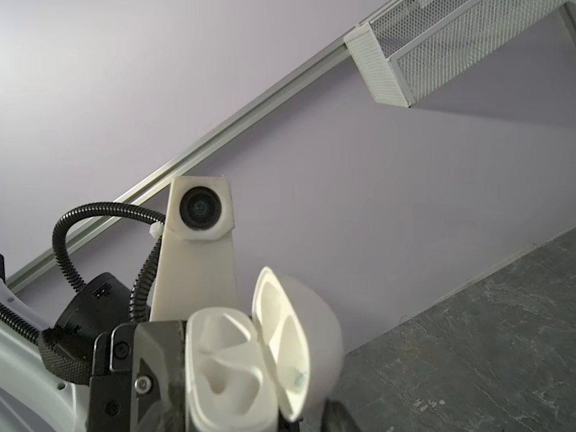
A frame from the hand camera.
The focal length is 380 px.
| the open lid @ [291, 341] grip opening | 2.1 cm |
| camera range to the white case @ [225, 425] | 8.6 cm |
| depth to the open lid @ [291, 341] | 9.5 cm |
